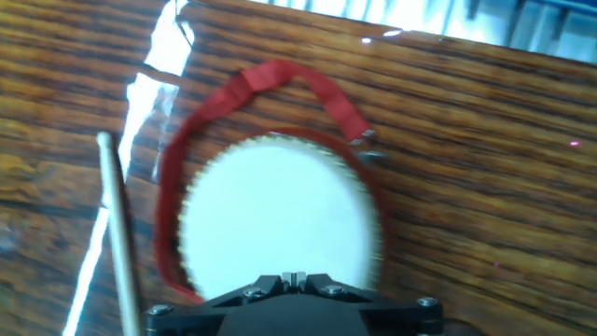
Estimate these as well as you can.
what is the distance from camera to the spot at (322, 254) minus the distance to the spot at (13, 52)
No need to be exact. -18 cm
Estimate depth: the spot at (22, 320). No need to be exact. 50 cm
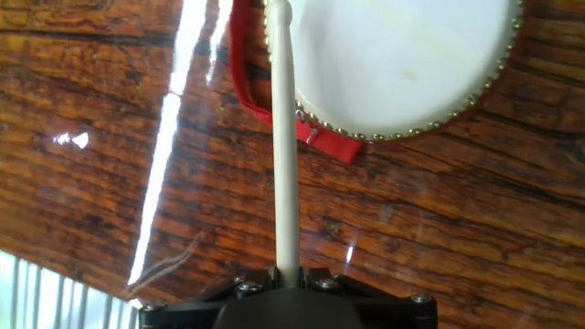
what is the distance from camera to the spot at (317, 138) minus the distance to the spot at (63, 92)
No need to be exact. -10 cm
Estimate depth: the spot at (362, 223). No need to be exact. 42 cm
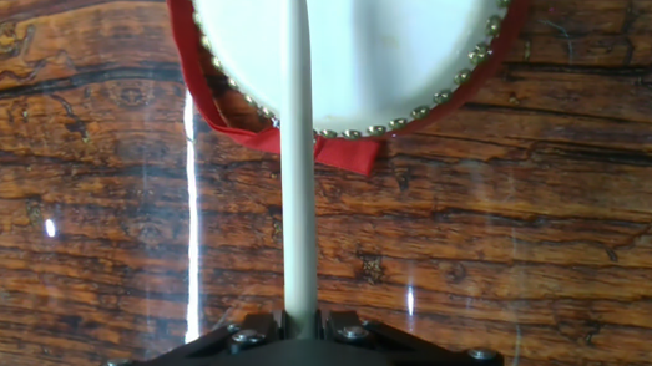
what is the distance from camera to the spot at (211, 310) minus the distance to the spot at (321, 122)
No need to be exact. 20 cm
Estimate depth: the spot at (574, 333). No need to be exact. 40 cm
